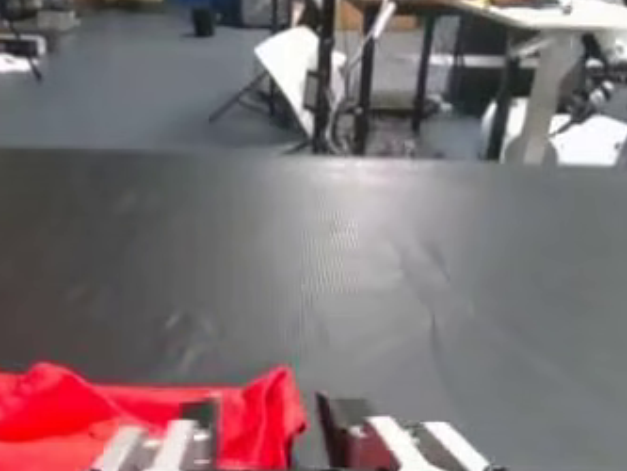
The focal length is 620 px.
- Depth of point (255, 98) minus depth of point (123, 294) (cm)? Leave out the unit.
= 338.6
- What's the spatial distance between point (27, 421) and point (123, 294) (cm)? Leave out the unit.
= 11.5
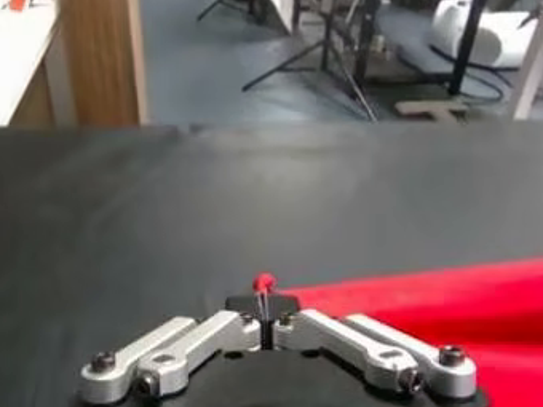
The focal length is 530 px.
- What's the spatial distance between point (131, 136) and point (85, 42) (cm)? Leave out the unit.
= 58.8
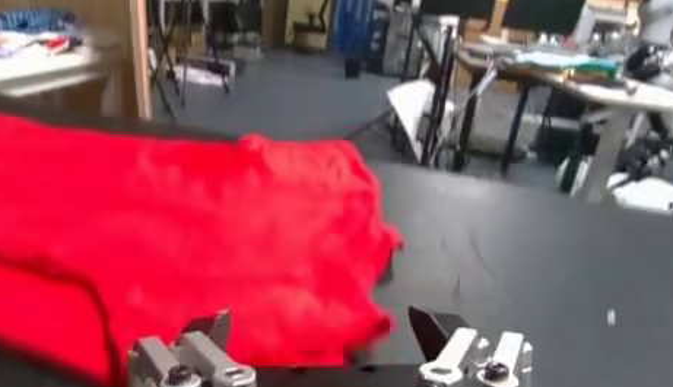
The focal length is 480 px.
- What's the spatial distance between point (500, 120) and point (530, 311) (cm)? Leave out the unit.
= 406.3
